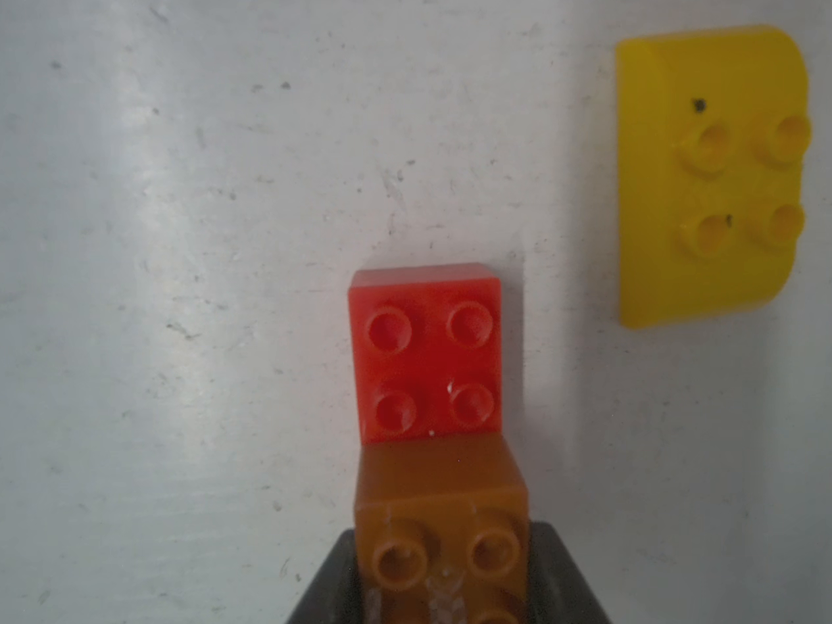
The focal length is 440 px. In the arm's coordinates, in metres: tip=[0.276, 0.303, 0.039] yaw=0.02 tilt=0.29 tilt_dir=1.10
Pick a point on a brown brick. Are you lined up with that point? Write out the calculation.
Brown brick: at (438, 499)
Going straight down, the gripper lands at: (427, 546)
Offset right in the picture ~ -0.001 m
Offset up in the picture ~ 0.019 m
Picture right, in the arm's axes = (cos(yaw), sin(yaw)) = (cos(0.02), sin(0.02)) = (1.000, 0.020)
Picture up, in the arm's axes = (-sin(yaw), cos(yaw)) = (-0.020, 1.000)
Move = offset right * picture right + offset up * picture up = -0.001 * (1.000, 0.020) + 0.019 * (-0.020, 1.000) = (-0.001, 0.019) m
Target = tip + move = (0.276, 0.303) + (-0.001, 0.019) = (0.275, 0.322) m
Distance to move = sqrt((-0.001)**2 + 0.019**2) = 0.019 m
Lined up (within 0.02 m)? 0.019 < 0.02, so yes
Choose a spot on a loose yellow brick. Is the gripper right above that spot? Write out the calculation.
Loose yellow brick: at (711, 177)
Going straight down, the gripper lands at: (427, 546)
Offset right in the picture ~ 0.057 m
Offset up in the picture ~ 0.073 m
Picture right, in the arm's axes = (cos(yaw), sin(yaw)) = (cos(0.02), sin(0.02)) = (1.000, 0.020)
Picture up, in the arm's axes = (-sin(yaw), cos(yaw)) = (-0.020, 1.000)
Move = offset right * picture right + offset up * picture up = 0.057 * (1.000, 0.020) + 0.073 * (-0.020, 1.000) = (0.056, 0.074) m
Target = tip + move = (0.276, 0.303) + (0.056, 0.074) = (0.332, 0.377) m
Distance to move = sqrt(0.056**2 + 0.074**2) = 0.093 m
Lined up (within 0.02 m)? 0.093 >= 0.02, so no
